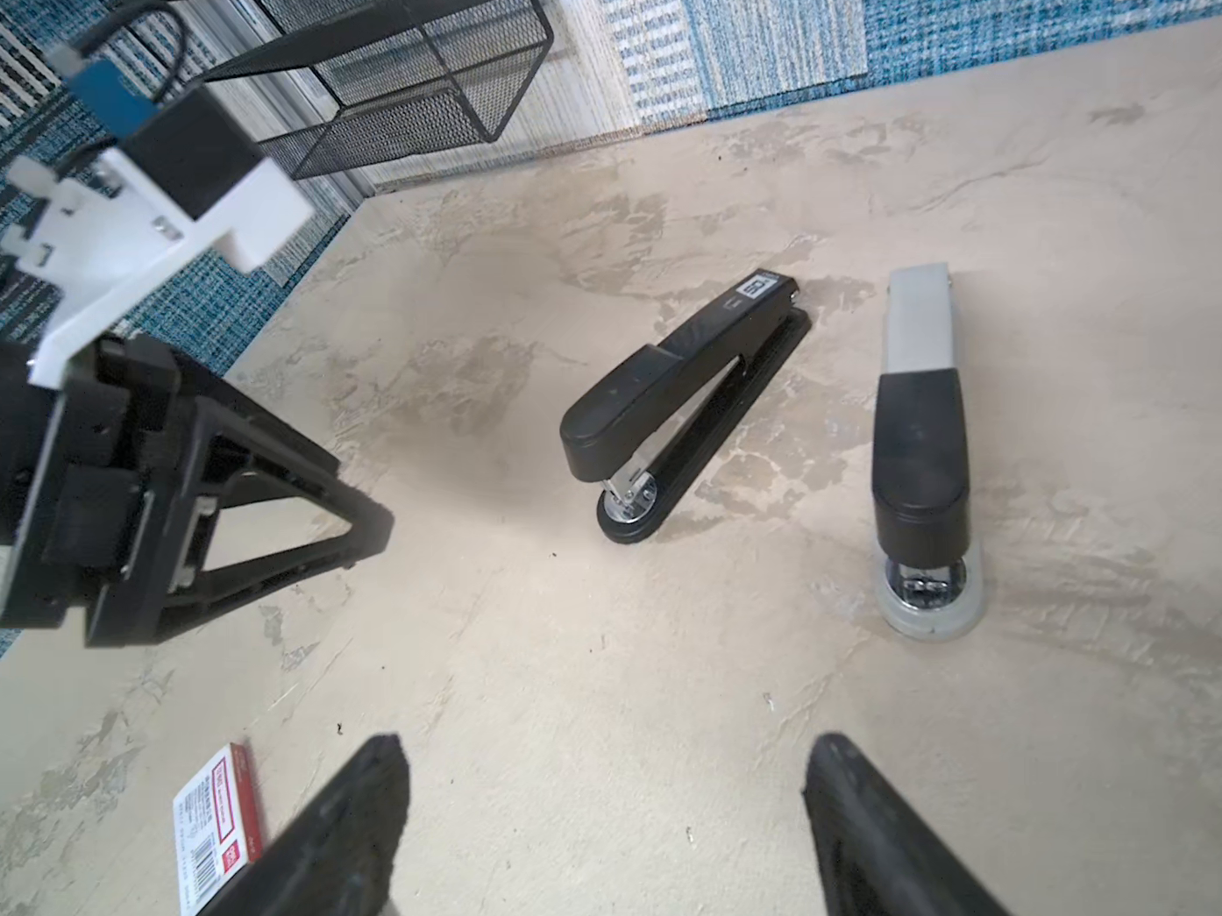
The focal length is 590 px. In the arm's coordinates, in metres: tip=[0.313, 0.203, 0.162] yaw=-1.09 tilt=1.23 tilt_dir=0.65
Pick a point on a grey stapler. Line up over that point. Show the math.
Grey stapler: at (920, 449)
Spot straight below the gripper: (787, 887)
Error right in the image ≈ 0.077 m
Error up in the image ≈ 0.098 m
Image right, in the arm's axes = (cos(yaw), sin(yaw)) = (cos(-1.09), sin(-1.09)) = (0.462, -0.887)
Image up, in the arm's axes = (-sin(yaw), cos(yaw)) = (0.887, 0.462)
Move = error right × image right + error up × image up = 0.077 × (0.462, -0.887) + 0.098 × (0.887, 0.462) = (0.122, -0.023) m
New position = tip + move = (0.313, 0.203) + (0.122, -0.023) = (0.435, 0.180) m
Distance to move = √(0.122² + (-0.023)²) = 0.124 m
Lined up to begin with (within 0.02 m)? 0.124 ≥ 0.02, so no
